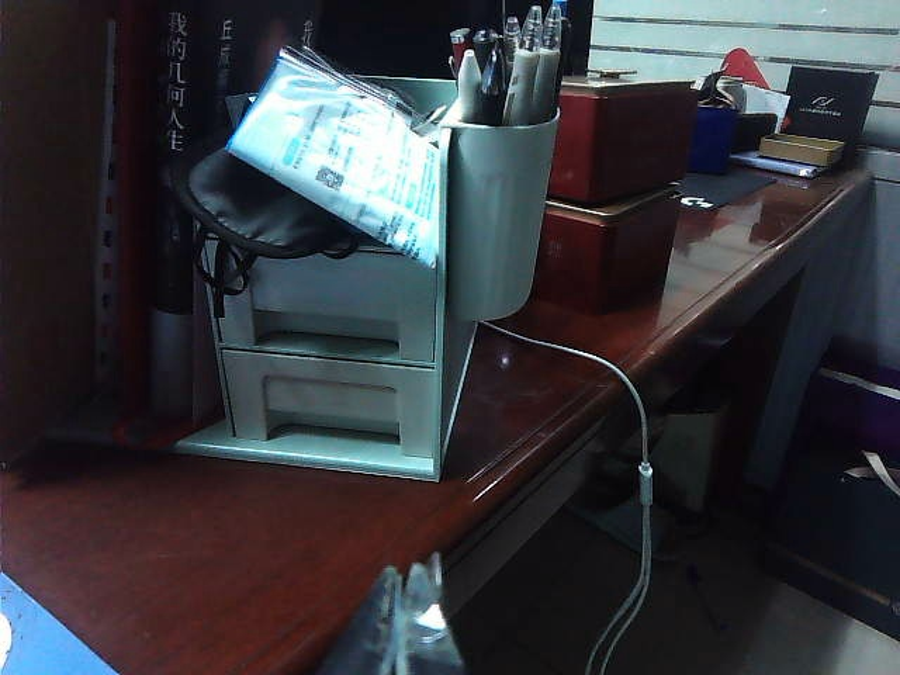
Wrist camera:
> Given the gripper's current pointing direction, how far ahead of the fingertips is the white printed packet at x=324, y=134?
228mm.
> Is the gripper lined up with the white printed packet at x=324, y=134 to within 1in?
No.
